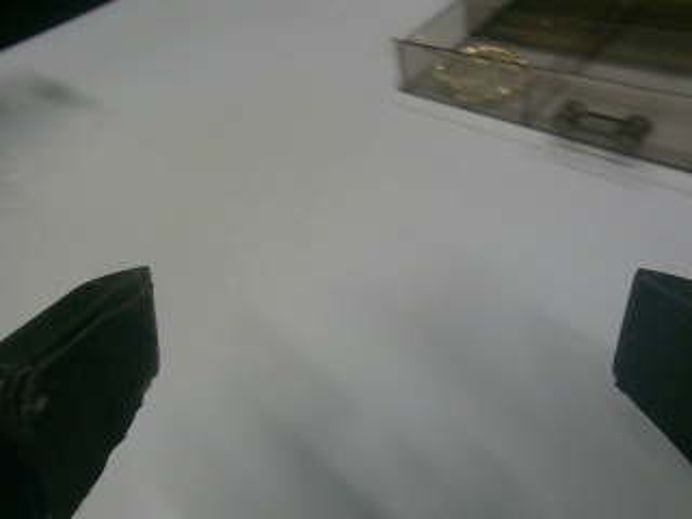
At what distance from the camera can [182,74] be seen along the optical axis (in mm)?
348

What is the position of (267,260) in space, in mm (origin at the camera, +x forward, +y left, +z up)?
(199, 33, 0)

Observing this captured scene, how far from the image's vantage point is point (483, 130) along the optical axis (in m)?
0.228

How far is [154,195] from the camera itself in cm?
24.8

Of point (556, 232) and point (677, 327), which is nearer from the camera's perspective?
point (677, 327)

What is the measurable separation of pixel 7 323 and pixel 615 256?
0.818ft

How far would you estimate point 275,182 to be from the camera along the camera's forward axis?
234 millimetres

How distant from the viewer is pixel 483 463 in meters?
0.129

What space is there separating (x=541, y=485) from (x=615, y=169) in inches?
5.23

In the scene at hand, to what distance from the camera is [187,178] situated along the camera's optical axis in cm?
25.3

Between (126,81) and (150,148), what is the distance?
11.9cm

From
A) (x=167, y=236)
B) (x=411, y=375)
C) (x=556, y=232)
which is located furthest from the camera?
(x=167, y=236)

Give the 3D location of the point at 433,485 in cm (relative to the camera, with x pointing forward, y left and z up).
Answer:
(12.8, -2.4, -6.2)

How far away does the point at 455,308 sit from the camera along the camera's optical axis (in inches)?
6.47

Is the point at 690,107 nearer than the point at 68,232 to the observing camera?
Yes

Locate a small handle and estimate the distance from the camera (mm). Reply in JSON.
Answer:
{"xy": [602, 122], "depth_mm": 192}

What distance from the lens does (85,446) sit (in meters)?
0.065

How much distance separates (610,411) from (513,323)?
0.123ft
